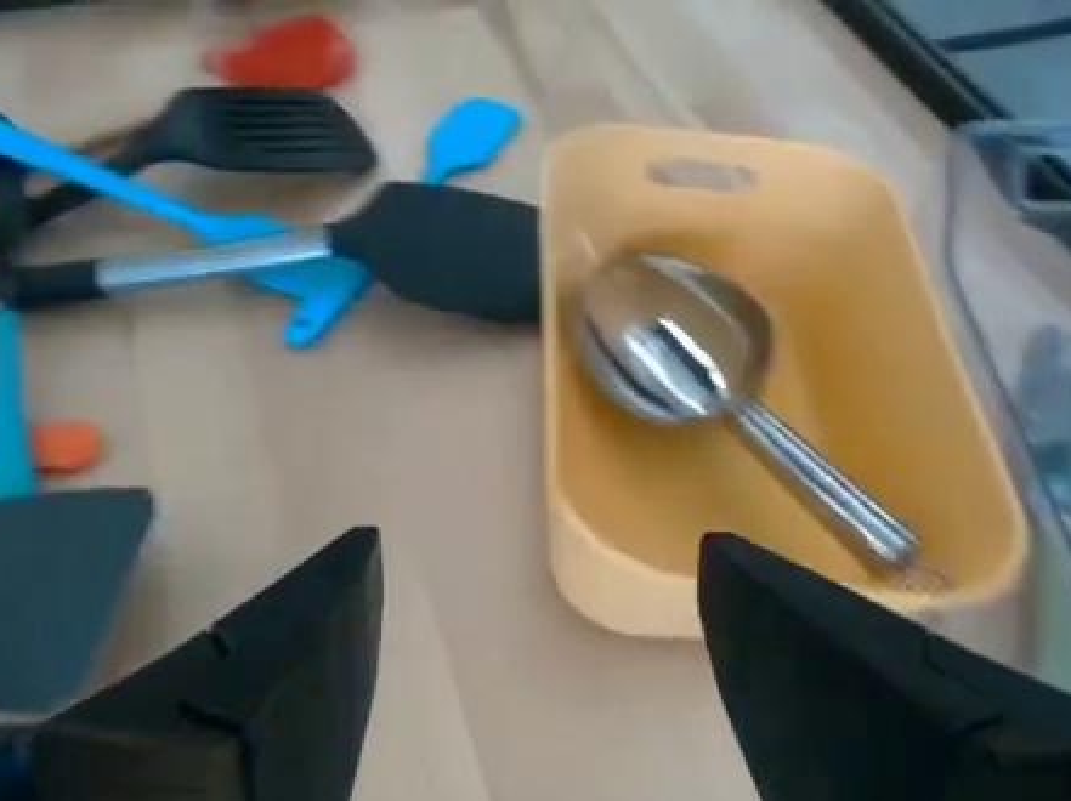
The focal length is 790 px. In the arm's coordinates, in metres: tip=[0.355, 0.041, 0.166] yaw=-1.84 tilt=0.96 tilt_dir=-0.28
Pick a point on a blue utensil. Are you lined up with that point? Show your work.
Blue utensil: pixel (324, 282)
Going straight down, the gripper lands at: (497, 796)
Offset right in the image: about -0.078 m
Offset up in the image: about 0.219 m
Image right, in the arm's axes = (cos(yaw), sin(yaw)) = (cos(-1.84), sin(-1.84)) = (-0.266, -0.964)
Image up, in the arm's axes = (-sin(yaw), cos(yaw)) = (0.964, -0.266)
Move = offset right * image right + offset up * image up = -0.078 * (-0.266, -0.964) + 0.219 * (0.964, -0.266) = (0.232, 0.017) m
Goal = tip + move = (0.355, 0.041) + (0.232, 0.017) = (0.587, 0.058) m
Distance to move = sqrt(0.232^2 + 0.017^2) = 0.233 m
Lined up (within 0.02 m)? 0.233 >= 0.02, so no
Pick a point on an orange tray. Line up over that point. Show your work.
Orange tray: pixel (761, 207)
Going straight down, the gripper lands at: (497, 796)
Offset right in the image: about 0.119 m
Offset up in the image: about 0.234 m
Image right, in the arm's axes = (cos(yaw), sin(yaw)) = (cos(-1.84), sin(-1.84)) = (-0.266, -0.964)
Image up, in the arm's axes = (-sin(yaw), cos(yaw)) = (0.964, -0.266)
Move = offset right * image right + offset up * image up = 0.119 * (-0.266, -0.964) + 0.234 * (0.964, -0.266) = (0.194, -0.177) m
Goal = tip + move = (0.355, 0.041) + (0.194, -0.177) = (0.549, -0.136) m
Distance to move = sqrt(0.194^2 + (-0.177)^2) = 0.263 m
Lined up before the move (within 0.02 m)? 0.263 >= 0.02, so no
